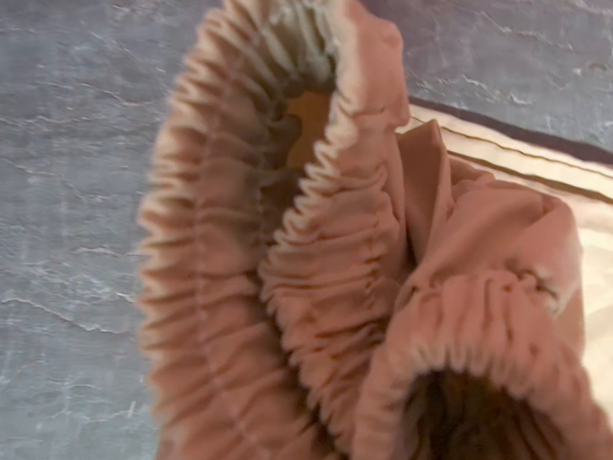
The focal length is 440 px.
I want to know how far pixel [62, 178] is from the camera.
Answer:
11.7 inches.
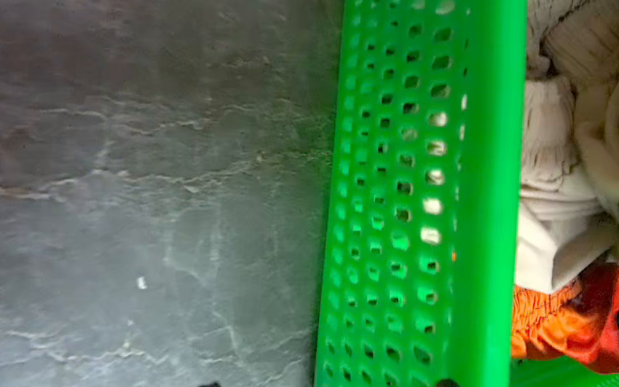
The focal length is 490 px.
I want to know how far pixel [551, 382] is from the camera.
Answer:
9.4 inches.
